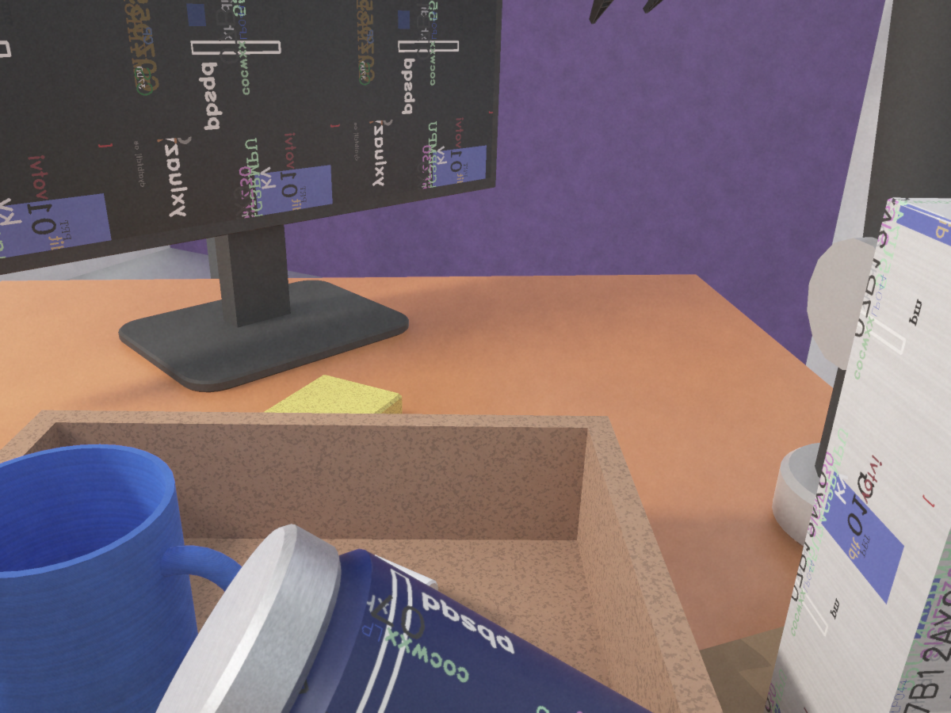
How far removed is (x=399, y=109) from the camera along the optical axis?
73.3cm

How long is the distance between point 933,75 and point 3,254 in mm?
568

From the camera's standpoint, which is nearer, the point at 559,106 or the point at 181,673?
the point at 181,673

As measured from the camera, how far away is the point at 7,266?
53.9cm

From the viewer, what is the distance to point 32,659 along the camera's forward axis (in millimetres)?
251

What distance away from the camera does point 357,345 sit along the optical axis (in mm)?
680

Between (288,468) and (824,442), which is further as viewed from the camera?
(824,442)

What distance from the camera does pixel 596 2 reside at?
0.707m

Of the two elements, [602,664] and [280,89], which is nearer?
[602,664]

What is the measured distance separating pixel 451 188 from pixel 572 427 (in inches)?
18.33

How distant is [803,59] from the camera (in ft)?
7.569

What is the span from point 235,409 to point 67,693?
1.067 feet

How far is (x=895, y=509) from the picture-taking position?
22.3 cm

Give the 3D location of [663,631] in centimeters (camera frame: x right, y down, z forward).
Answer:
(6.6, 9.6, 27.2)

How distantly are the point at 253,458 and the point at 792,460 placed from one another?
1.015 feet

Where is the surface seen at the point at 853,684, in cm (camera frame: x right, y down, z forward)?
(12.0, 10.4, 24.6)

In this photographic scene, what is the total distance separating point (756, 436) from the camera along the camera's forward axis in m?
0.556
